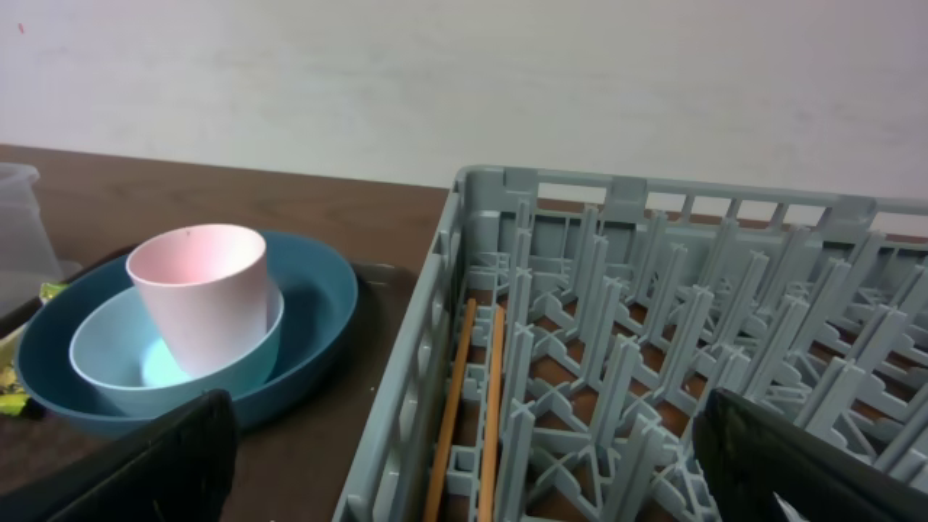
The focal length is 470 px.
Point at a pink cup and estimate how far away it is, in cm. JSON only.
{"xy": [197, 267], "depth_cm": 30.9}
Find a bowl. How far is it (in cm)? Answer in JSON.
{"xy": [123, 361], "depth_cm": 29.1}
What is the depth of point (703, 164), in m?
0.56
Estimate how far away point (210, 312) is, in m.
0.27
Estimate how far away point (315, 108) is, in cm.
59.8
